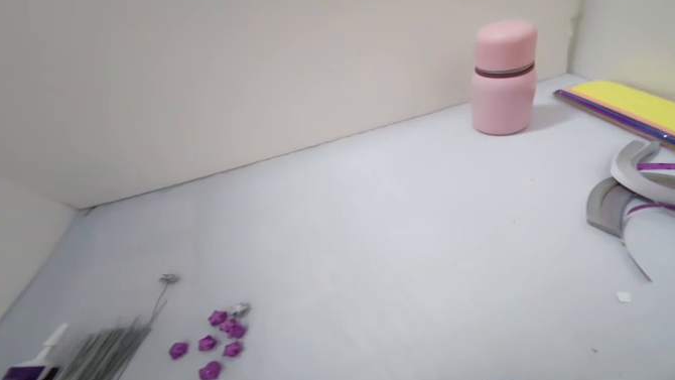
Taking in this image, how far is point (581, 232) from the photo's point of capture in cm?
25.3

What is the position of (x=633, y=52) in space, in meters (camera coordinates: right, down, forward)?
(0.392, -0.245, 0.343)

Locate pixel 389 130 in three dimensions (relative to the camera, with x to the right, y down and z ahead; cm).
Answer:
(8.2, -12.3, 47.6)

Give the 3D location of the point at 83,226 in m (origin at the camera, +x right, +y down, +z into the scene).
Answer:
(-0.327, 0.064, 0.497)

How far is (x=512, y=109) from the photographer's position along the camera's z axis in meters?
0.361

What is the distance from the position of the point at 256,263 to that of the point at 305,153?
228mm

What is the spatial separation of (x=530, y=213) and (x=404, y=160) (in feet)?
0.589

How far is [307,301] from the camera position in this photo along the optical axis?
297mm

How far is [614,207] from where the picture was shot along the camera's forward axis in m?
0.252

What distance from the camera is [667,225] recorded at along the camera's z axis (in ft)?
0.751

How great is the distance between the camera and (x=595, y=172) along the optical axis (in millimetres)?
303

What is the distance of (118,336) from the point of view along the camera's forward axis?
32.6cm

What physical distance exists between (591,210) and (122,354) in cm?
45.6

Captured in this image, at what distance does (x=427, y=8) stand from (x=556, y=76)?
28.2cm

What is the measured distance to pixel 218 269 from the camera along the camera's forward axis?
36.3 cm

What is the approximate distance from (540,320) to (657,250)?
0.436 feet

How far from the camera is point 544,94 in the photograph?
43.9 centimetres

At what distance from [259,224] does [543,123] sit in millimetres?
412
